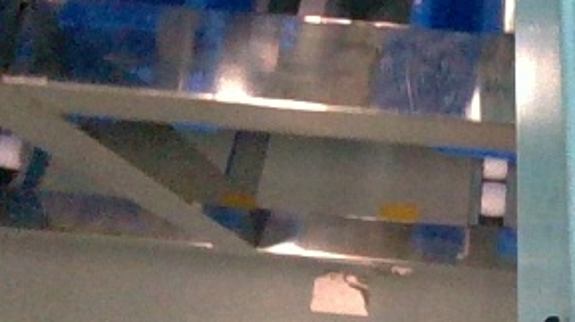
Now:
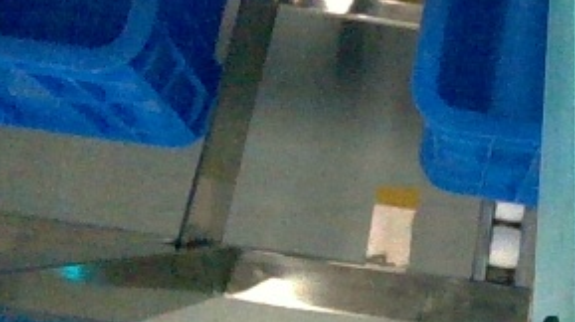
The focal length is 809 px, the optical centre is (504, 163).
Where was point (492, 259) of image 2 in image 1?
[483, 209]
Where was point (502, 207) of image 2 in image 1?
[489, 166]
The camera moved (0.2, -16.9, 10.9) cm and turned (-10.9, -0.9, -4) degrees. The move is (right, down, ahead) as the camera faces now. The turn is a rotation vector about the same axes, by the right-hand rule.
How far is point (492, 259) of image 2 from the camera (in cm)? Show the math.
Same point in image 1: (483, 209)
Lens distortion: small
Corrected for the turn = (483, 209) rotated by (10.9, 0.9, 4) degrees = (498, 53)
Shift in y = 53 − 259 = -206 px
Pixels from centre = 53 − 163 = -110 px
Depth = (focal length × move down − pixels from centre × move ahead) ÷ shift = (809 × (-16.9) − (-110) × 10.9) ÷ (-206) = (-13672.1 − (-1199)) ÷ (-206) = -12473.1 ÷ (-206) = 60.5 cm
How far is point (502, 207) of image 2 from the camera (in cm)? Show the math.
Same point in image 1: (489, 166)
Lens distortion: small
Corrected for the turn = (489, 166) rotated by (10.9, 0.9, 4) degrees = (507, 10)
Shift in y = 10 − 207 = -197 px
Pixels from centre = 10 − 163 = -153 px
Depth = (focal length × move down − pixels from centre × move ahead) ÷ shift = (809 × (-16.9) − (-153) × 10.9) ÷ (-197) = (-13672.1 − (-1667.7)) ÷ (-197) = -12004.4 ÷ (-197) = 60.9 cm
